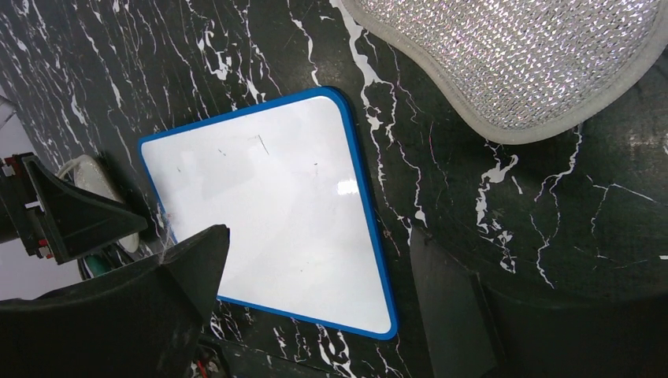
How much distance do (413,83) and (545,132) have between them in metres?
0.08

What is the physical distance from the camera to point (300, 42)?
23.2cm

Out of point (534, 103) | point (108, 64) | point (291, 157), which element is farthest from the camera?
point (108, 64)

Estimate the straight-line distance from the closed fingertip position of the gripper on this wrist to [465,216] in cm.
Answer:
11.0

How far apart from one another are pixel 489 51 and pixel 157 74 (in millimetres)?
306

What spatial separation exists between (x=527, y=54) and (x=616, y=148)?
0.205ft

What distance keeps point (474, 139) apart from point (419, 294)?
10.2 cm

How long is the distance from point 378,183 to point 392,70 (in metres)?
0.08

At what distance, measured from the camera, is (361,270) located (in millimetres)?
277

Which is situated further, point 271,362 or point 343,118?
point 271,362

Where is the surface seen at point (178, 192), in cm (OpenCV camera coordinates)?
(-18.0, 0.0, 39.2)

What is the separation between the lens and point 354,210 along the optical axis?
0.26 metres

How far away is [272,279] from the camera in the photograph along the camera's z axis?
1.148ft

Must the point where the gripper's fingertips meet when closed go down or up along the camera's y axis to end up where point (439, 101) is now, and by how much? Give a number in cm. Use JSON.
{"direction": "up", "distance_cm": 7.0}

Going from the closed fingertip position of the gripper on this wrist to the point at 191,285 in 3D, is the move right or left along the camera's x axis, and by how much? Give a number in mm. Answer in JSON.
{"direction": "left", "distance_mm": 38}

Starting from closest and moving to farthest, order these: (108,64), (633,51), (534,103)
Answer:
1. (633,51)
2. (534,103)
3. (108,64)

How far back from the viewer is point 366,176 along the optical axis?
242 millimetres

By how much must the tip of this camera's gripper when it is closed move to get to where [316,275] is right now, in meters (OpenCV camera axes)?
(-0.009, 0.057, 0.161)

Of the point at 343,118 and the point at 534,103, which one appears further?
the point at 343,118

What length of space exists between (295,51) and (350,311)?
218mm

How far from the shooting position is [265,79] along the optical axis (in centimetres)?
26.0

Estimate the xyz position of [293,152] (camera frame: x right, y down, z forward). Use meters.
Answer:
(-0.033, -0.032, 0.271)

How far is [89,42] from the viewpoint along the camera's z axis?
0.38m

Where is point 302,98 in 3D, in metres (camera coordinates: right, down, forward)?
(-0.023, -0.068, 0.246)

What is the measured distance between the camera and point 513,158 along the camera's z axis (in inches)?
7.30

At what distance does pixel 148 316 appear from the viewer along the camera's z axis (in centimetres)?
8.5
